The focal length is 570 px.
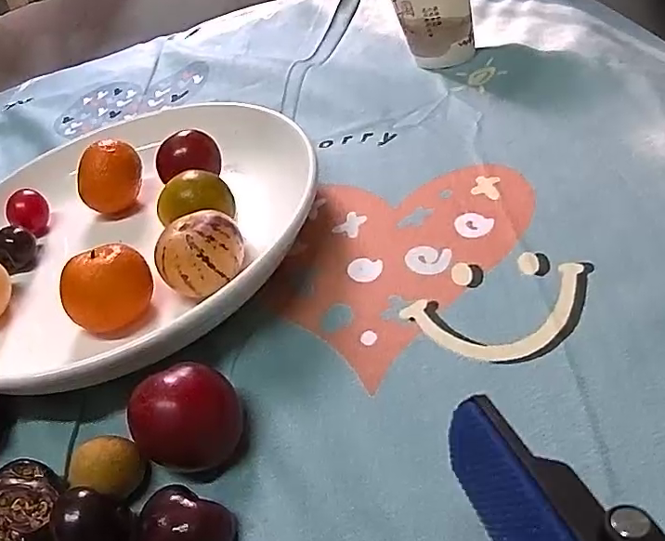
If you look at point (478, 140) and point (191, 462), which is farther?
point (478, 140)

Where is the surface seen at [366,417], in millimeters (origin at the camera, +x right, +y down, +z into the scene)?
(13, 53, 204)

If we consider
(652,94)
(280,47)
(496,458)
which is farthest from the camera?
(280,47)

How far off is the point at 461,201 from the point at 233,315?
0.127 metres

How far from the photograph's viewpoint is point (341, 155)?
351 mm

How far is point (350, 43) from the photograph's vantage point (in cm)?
50.3

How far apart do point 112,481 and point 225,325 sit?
93mm

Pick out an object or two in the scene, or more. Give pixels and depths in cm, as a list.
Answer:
- red plum [186, 417]: 18.4 cm

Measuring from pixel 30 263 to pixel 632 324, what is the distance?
1.081ft

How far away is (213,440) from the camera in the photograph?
0.610 ft

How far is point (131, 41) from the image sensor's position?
1101 mm

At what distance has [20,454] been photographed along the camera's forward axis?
0.215 meters

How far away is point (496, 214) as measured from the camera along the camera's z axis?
271mm

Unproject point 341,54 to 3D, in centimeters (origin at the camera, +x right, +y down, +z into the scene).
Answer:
(1.3, -19.2, 48.8)

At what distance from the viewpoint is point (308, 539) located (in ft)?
0.560

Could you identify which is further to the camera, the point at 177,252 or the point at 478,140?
the point at 478,140

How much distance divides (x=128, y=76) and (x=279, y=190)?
35.6cm

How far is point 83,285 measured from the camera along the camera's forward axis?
241 mm
